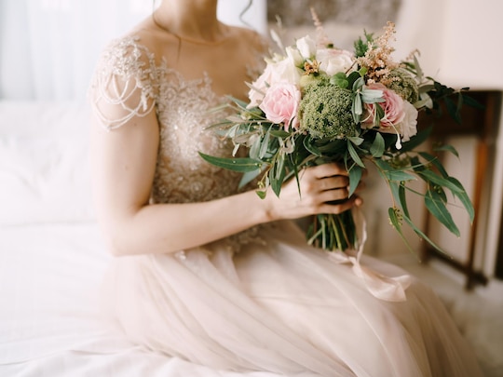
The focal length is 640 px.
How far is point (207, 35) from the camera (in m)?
1.15
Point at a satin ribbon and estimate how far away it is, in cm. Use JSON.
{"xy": [369, 275], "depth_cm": 99.8}
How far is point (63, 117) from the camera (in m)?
1.50
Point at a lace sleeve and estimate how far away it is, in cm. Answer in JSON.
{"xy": [124, 83], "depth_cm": 96.8}
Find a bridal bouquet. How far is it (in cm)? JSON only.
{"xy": [345, 128], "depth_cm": 86.9}
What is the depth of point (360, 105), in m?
0.85
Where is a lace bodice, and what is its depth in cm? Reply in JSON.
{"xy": [173, 116], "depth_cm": 103.5}
